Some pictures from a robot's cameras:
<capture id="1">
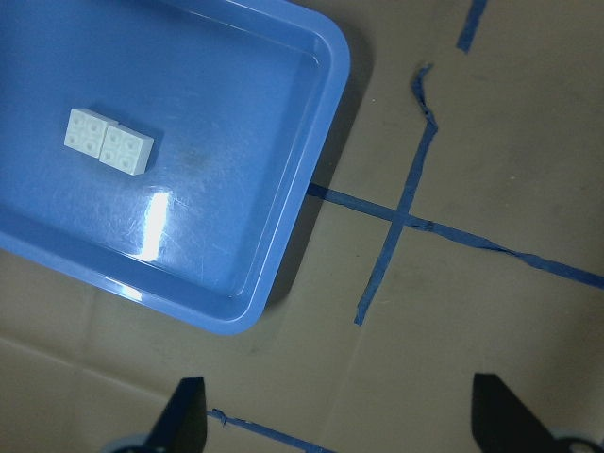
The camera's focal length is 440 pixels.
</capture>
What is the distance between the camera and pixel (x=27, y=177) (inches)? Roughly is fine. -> 16 inches
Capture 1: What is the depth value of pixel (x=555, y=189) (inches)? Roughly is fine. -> 13 inches
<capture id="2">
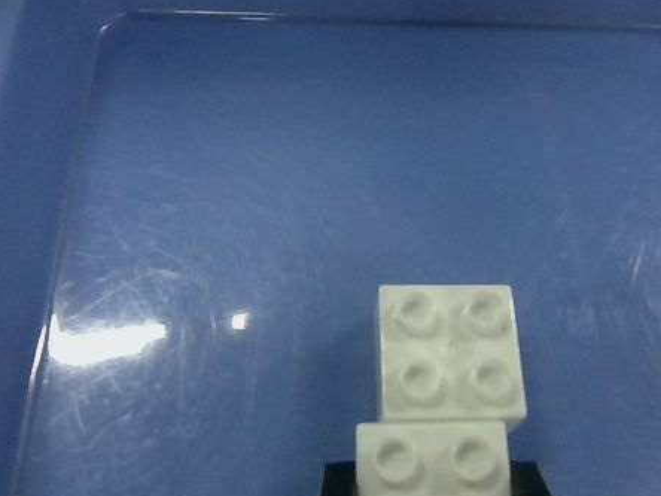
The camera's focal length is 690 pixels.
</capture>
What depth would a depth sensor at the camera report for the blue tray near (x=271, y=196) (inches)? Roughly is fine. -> 8 inches
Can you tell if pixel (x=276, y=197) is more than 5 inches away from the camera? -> Yep
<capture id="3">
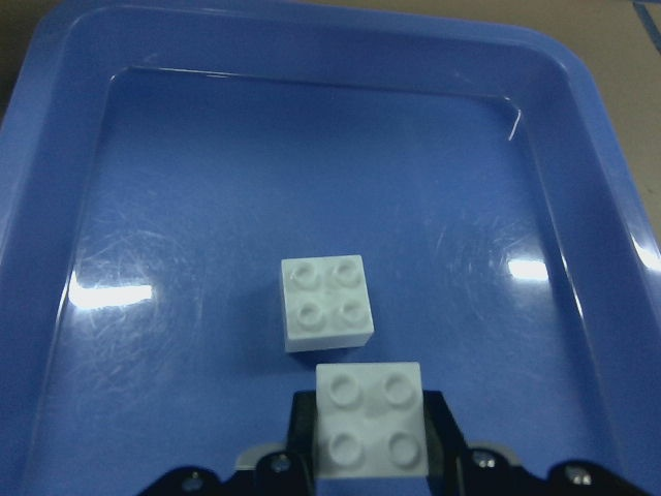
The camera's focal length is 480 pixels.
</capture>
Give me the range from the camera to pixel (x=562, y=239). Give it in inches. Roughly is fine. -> 9 inches
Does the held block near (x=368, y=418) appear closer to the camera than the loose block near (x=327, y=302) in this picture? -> Yep
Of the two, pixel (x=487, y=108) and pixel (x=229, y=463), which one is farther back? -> Pixel (x=487, y=108)
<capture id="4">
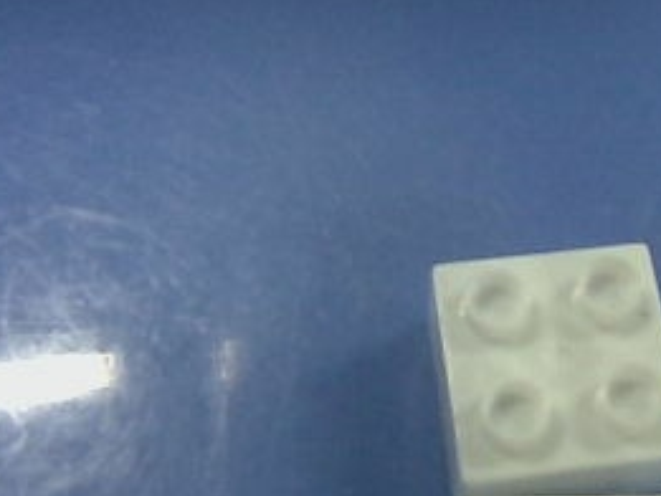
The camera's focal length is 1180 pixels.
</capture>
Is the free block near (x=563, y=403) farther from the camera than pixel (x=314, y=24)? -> Nope
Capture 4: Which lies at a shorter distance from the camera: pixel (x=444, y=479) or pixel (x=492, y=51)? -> Pixel (x=444, y=479)
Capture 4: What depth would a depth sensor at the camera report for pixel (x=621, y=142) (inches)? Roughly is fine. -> 8 inches
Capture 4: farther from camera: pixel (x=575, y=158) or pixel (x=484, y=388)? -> Pixel (x=575, y=158)
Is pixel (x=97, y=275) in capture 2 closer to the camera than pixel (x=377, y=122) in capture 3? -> Yep
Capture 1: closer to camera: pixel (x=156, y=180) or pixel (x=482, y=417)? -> Pixel (x=482, y=417)
